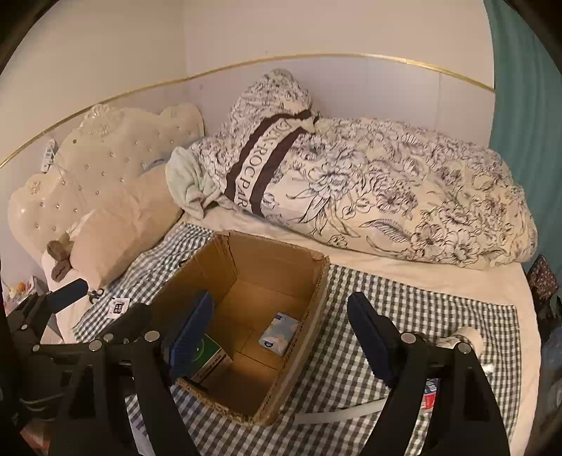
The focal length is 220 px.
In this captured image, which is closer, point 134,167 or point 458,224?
point 458,224

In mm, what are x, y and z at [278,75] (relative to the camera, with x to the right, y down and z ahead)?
(-13, -735, 797)

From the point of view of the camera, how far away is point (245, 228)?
67.1 centimetres

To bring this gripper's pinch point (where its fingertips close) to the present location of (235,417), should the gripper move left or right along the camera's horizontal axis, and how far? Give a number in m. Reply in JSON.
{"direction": "left", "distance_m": 0.047}

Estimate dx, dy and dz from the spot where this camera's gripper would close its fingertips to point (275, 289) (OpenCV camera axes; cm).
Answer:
(-1.3, 8.1, 33.2)

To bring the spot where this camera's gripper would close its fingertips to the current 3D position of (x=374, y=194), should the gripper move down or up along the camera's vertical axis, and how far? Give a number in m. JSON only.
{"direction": "up", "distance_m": 0.136}

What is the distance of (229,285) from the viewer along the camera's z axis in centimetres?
46.9

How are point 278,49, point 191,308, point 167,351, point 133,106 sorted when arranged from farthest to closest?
point 133,106 > point 278,49 > point 191,308 > point 167,351

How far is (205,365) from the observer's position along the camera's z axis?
271 mm

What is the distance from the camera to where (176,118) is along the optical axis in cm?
128.2

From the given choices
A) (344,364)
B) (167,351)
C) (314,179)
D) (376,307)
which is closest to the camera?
(167,351)

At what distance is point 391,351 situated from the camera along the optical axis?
0.234 feet

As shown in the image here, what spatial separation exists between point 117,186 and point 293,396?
4.502ft

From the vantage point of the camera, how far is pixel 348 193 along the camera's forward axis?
0.507 meters

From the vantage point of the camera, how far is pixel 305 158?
0.540 meters

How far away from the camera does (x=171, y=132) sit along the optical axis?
49.83 inches

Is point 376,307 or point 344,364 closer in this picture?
point 344,364

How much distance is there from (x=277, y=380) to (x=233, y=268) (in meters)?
0.304

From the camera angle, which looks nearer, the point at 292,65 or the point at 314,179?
the point at 314,179

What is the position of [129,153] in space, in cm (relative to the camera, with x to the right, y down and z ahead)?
(-94.3, -51.6, 104.0)

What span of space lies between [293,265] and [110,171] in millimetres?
1262

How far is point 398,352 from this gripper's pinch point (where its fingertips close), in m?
0.077

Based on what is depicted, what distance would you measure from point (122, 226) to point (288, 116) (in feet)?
2.108

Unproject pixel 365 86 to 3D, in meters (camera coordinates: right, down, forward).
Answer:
(0.437, -0.769, 0.856)

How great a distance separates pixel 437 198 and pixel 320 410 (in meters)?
0.559

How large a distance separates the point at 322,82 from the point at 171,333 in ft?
4.152

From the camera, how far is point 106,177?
37.15 inches
